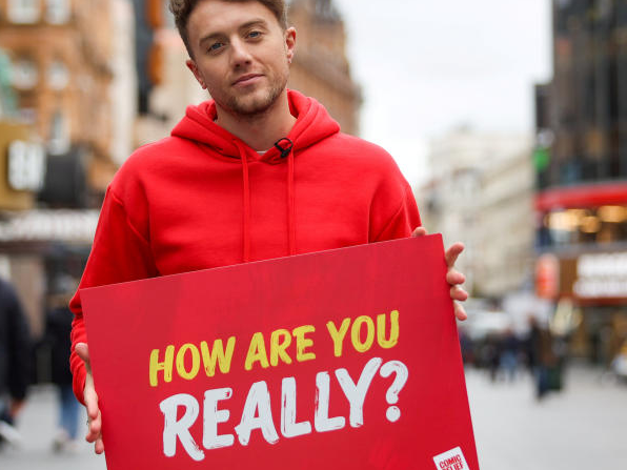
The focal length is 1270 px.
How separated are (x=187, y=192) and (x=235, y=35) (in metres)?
0.40

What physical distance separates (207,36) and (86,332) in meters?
0.75

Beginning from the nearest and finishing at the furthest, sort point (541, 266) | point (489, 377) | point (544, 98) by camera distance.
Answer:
point (489, 377)
point (541, 266)
point (544, 98)

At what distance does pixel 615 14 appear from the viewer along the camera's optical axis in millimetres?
58907

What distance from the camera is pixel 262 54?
2987 millimetres

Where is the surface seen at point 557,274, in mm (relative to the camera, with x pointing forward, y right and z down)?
(59001, 11341, 1861)

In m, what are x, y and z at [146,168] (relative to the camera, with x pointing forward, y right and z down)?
(3.13, -0.41, -0.16)

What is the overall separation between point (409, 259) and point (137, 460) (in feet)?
2.58

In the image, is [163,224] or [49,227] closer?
[163,224]

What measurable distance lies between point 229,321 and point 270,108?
518 mm

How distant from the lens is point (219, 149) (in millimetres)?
3110

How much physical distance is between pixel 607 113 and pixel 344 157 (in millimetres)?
57386

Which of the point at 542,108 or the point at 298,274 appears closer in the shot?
the point at 298,274

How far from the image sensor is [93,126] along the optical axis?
156 feet

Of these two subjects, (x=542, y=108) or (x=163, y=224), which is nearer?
(x=163, y=224)

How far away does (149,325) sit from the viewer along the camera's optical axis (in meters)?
2.99

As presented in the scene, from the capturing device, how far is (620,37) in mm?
58454

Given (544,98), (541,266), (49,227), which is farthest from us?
(544,98)

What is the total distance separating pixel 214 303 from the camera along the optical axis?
9.83 ft

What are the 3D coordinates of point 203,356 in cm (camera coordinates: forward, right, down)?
(301, -26, 29)

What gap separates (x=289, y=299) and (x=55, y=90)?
133 ft

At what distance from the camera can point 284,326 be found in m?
3.02

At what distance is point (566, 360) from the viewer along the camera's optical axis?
5556 centimetres
